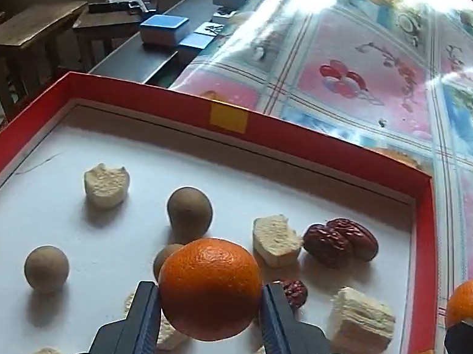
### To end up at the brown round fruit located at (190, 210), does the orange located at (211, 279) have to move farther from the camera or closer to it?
farther

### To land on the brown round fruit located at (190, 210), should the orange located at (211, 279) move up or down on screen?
up

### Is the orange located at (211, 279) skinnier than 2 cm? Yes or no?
no

